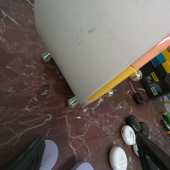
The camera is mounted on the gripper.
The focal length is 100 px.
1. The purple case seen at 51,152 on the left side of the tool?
Yes.
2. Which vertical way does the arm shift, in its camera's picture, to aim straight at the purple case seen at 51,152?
down
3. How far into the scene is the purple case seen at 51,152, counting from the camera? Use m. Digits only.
0.149
